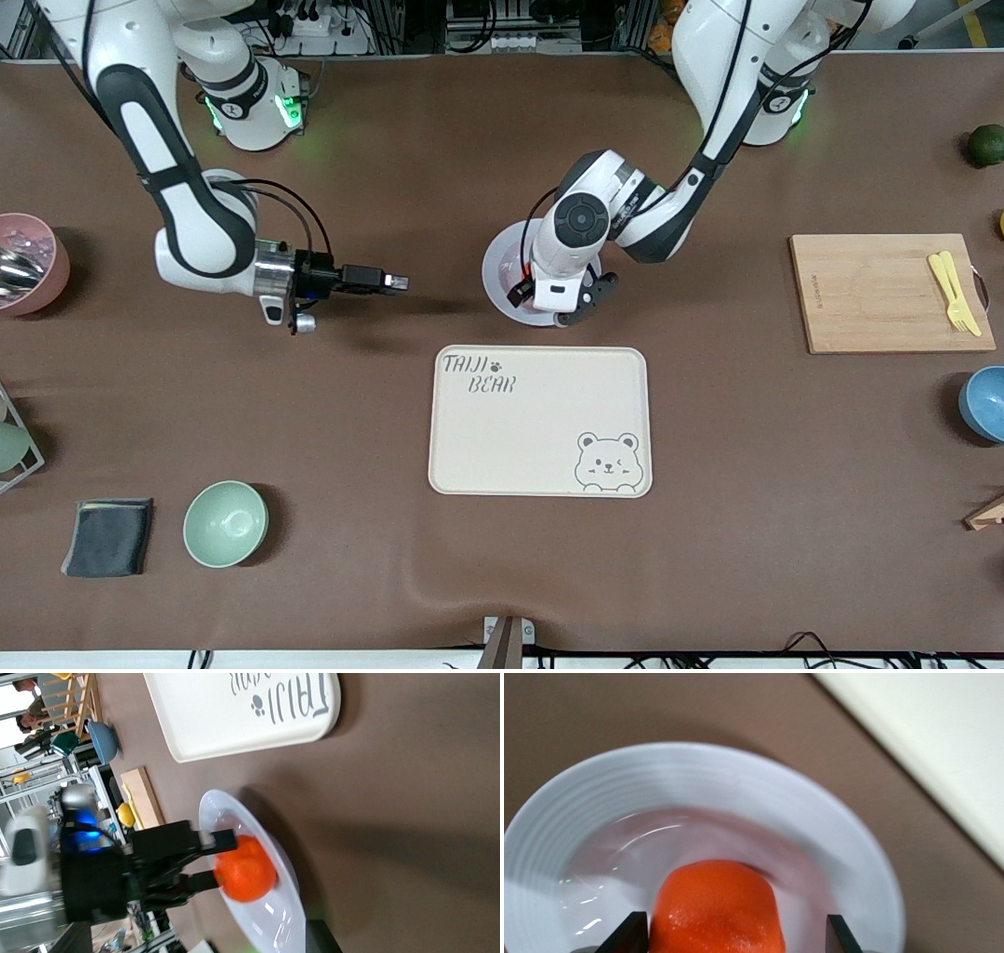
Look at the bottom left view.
Operator: In this image, is the plate near x=282, y=928 less than 10 cm from the tips of the fingers? (Y/N)
Robot: N.
Operator: In this image, is the orange near x=245, y=869 less than 13 cm from the tips of the fingers? (Y/N)
Robot: N.
